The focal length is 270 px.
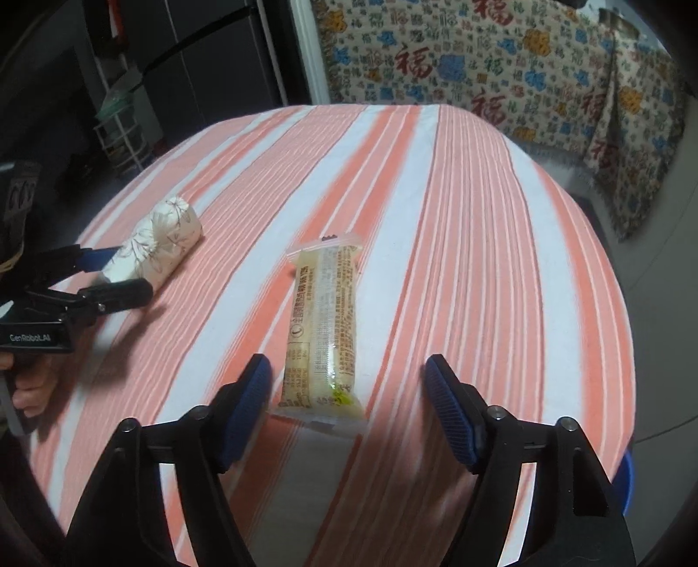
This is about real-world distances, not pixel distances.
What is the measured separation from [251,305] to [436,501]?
136 mm

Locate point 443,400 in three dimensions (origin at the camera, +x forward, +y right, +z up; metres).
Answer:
(0.088, 0.036, -0.041)

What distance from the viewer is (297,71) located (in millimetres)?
684

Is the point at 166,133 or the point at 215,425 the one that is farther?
the point at 166,133

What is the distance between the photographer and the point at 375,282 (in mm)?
144

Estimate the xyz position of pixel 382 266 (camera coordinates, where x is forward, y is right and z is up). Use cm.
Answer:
(15.0, 2.1, 1.2)

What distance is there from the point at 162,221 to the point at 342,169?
0.15 meters

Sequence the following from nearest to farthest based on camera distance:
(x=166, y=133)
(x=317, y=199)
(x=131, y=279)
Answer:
1. (x=131, y=279)
2. (x=317, y=199)
3. (x=166, y=133)

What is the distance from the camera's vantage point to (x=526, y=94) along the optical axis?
511mm

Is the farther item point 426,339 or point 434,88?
point 434,88

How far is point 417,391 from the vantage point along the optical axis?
0.352ft

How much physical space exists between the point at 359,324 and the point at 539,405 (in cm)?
9.8

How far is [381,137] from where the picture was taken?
24.9 centimetres

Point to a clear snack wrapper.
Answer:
[323,323]

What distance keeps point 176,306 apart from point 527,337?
210 millimetres

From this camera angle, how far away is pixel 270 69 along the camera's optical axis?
69.5cm

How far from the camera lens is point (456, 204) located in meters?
0.17

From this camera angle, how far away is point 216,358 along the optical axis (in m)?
0.13
